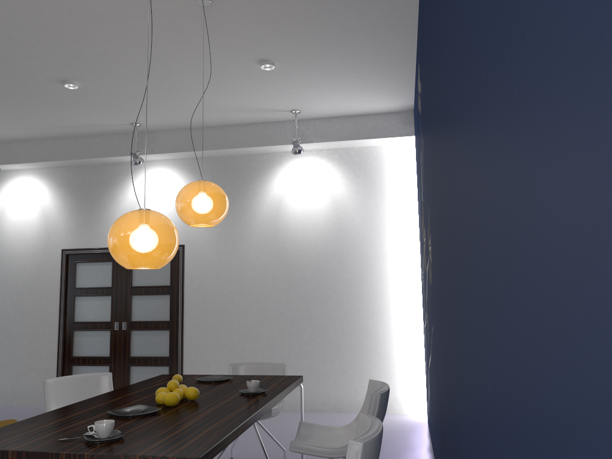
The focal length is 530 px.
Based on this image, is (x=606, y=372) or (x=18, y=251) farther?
(x=18, y=251)

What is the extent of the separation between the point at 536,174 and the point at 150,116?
237 inches

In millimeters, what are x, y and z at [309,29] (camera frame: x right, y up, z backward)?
(31, 1610, -4268)

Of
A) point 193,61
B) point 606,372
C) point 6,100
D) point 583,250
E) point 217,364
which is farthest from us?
point 217,364

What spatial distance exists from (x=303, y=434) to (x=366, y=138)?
3780 millimetres

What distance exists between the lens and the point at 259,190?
6.75 metres

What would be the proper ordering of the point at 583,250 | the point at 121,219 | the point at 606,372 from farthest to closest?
the point at 121,219, the point at 583,250, the point at 606,372

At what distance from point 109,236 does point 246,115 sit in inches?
151

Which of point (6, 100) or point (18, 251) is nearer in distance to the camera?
point (6, 100)

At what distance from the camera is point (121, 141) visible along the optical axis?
6.86 m

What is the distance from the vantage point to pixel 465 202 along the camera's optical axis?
5.19 ft

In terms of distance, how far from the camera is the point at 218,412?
2731mm

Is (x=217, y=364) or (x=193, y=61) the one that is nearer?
(x=193, y=61)

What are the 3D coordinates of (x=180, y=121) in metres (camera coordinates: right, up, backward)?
(-1.52, 1.31, -6.43)

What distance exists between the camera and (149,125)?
6542mm

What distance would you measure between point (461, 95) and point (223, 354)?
18.3ft

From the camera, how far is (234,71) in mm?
5030

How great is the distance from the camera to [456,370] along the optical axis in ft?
6.90

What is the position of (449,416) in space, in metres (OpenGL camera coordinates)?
(0.70, -0.91, -2.58)

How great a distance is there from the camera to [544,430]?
756 mm

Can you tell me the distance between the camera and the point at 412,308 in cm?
623

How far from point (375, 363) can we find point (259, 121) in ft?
10.6

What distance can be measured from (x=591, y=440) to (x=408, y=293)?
19.0 ft
